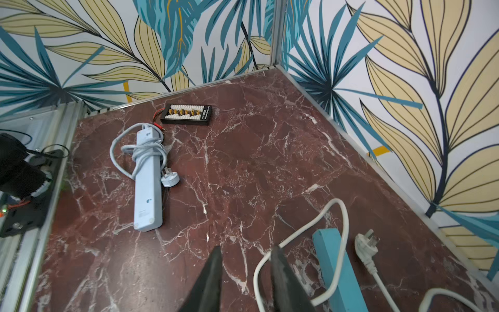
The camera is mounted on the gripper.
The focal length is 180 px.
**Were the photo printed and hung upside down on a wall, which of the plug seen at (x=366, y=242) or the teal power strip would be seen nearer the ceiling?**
the teal power strip

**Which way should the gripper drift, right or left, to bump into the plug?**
right

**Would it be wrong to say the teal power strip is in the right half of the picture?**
no

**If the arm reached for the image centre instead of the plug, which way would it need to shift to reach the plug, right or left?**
right

